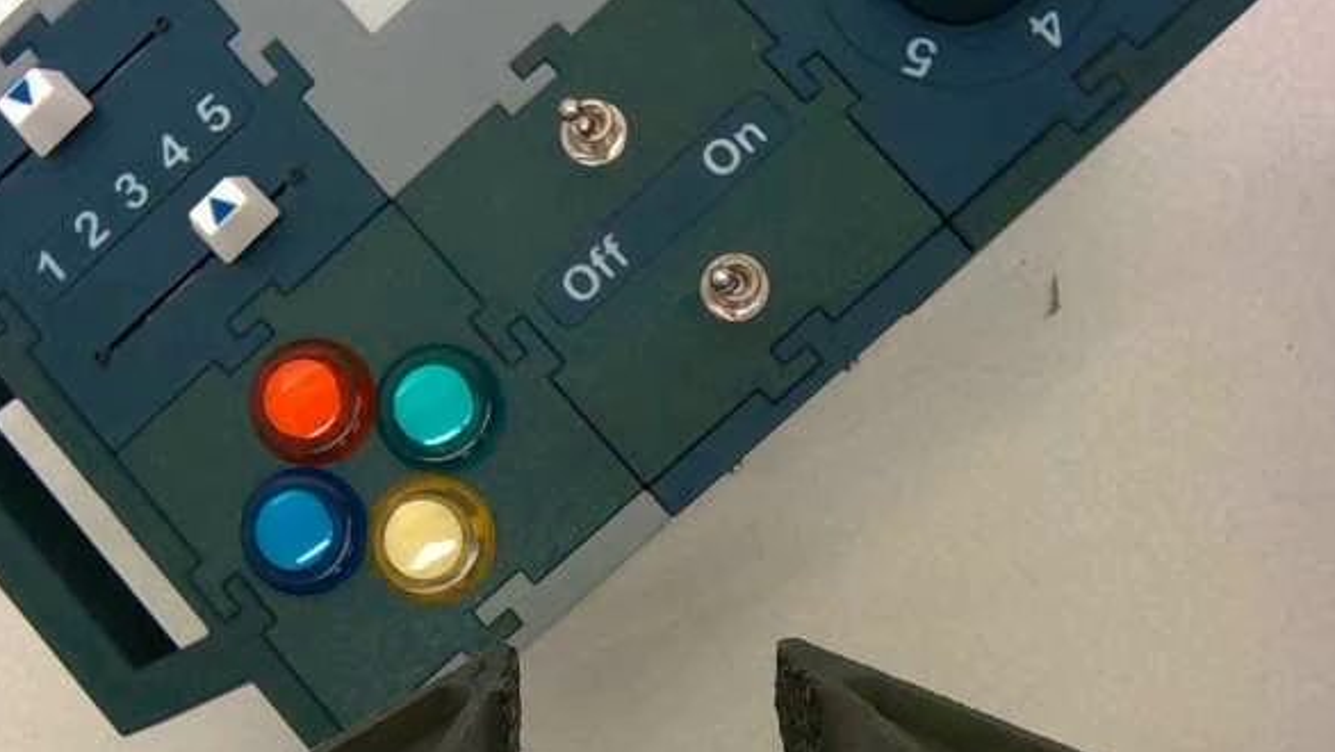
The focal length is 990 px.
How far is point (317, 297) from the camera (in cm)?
25.5
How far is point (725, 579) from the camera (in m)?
0.332
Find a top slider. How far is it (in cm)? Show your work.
Location: (42, 110)
Opposite edges: (16, 131), (67, 80)
Span in pixels = √((67 − 16)² + (131 − 80)²) = 72 px
Physical span ≈ 1.8 cm
Depth = focal length × physical span ÷ span in pixels = 990 × 1.8 ÷ 72 = 24.8 cm
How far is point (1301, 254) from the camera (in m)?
0.319
